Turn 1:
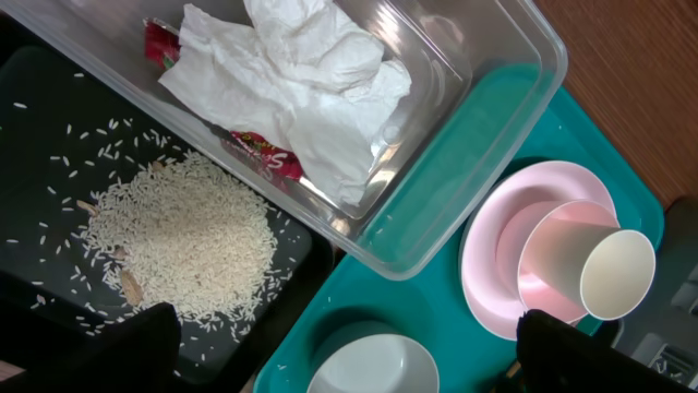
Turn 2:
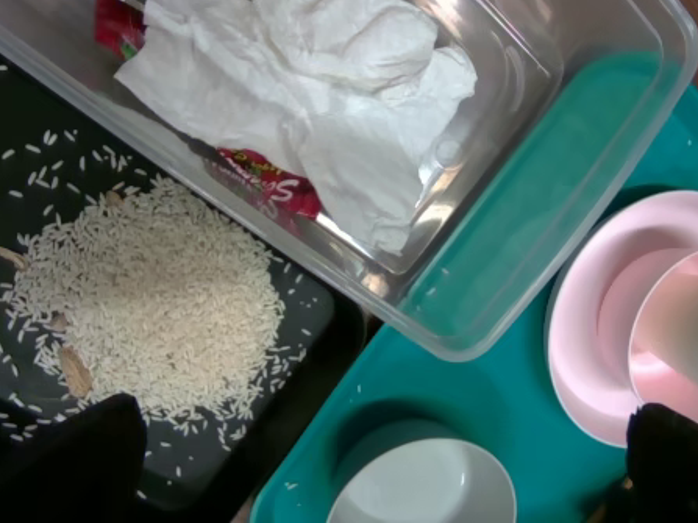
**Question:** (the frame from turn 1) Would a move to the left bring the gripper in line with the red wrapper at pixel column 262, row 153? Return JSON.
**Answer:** {"answer": true}

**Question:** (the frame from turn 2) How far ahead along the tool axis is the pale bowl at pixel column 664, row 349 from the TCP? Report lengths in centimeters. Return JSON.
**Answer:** {"answer_cm": 18.4}

